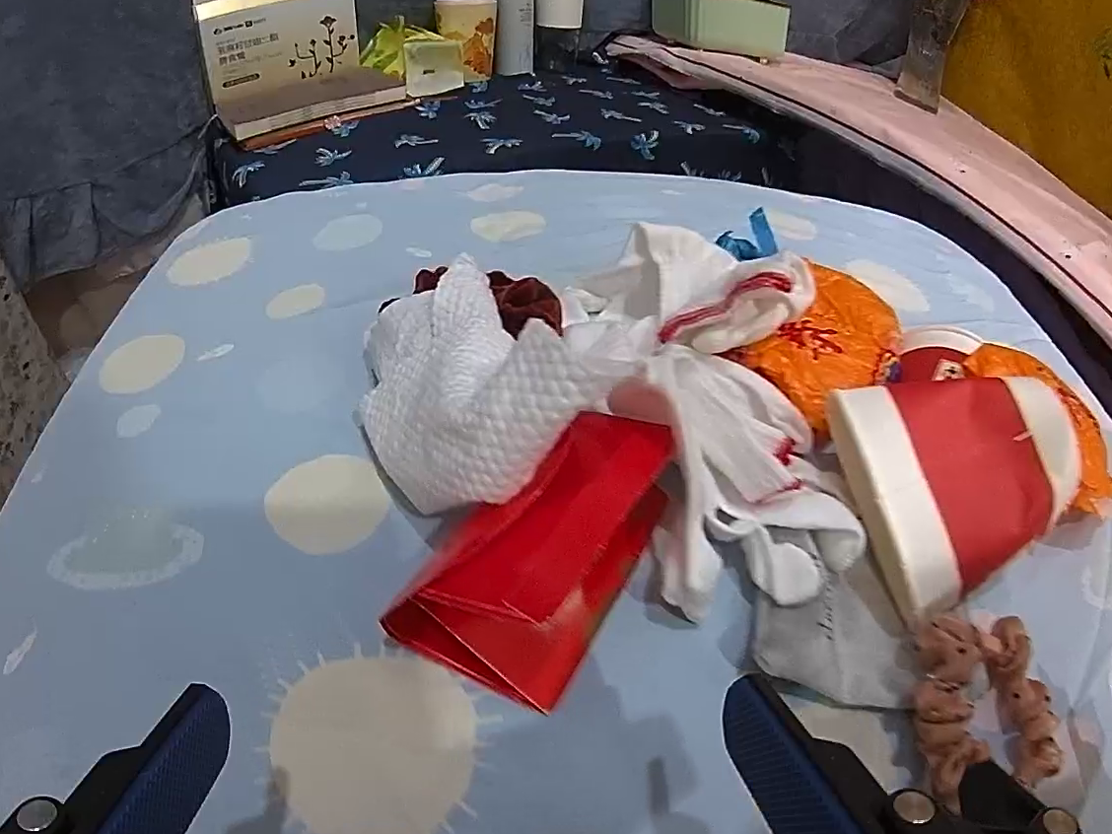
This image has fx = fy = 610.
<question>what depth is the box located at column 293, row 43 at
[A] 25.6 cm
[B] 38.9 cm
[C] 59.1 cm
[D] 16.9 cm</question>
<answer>C</answer>
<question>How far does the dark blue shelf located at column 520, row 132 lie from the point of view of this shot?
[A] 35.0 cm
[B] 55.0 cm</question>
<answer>B</answer>
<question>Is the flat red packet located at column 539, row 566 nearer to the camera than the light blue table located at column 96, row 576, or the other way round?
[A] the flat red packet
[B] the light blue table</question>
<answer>A</answer>
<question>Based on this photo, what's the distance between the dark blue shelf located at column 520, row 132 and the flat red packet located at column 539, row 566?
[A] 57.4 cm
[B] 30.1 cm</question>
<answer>A</answer>
